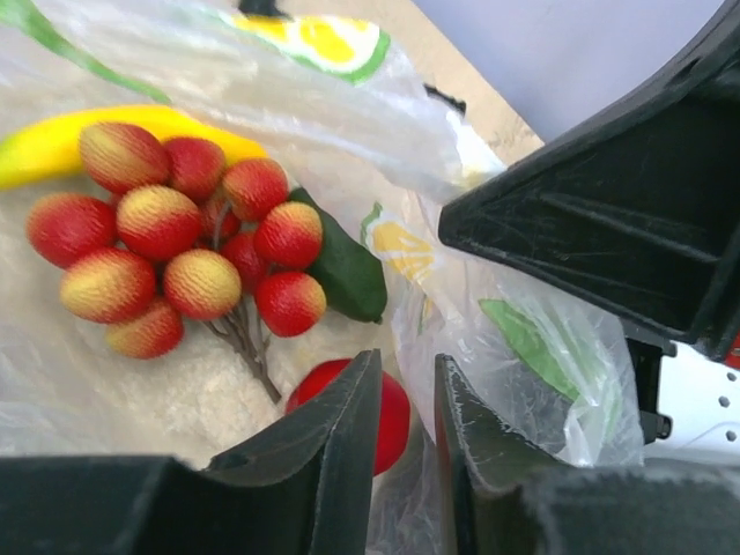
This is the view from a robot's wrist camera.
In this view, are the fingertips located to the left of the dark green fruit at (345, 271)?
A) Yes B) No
B
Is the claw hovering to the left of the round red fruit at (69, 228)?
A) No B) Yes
A
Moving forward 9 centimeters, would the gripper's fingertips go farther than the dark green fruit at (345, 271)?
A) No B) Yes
A
